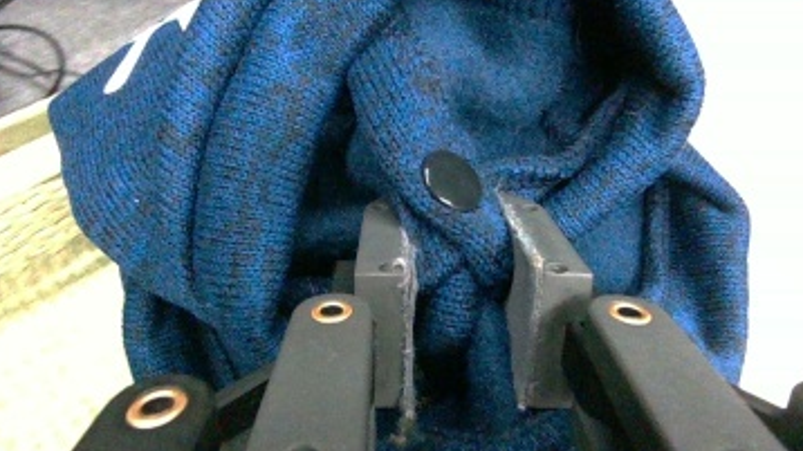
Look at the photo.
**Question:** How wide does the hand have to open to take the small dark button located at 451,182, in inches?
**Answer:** 0.5 in

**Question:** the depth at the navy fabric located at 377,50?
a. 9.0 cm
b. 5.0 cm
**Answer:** a.

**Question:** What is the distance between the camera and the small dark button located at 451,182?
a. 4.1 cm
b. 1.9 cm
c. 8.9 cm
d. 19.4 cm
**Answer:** c.

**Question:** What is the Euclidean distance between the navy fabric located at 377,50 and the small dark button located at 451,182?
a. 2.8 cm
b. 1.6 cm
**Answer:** a.

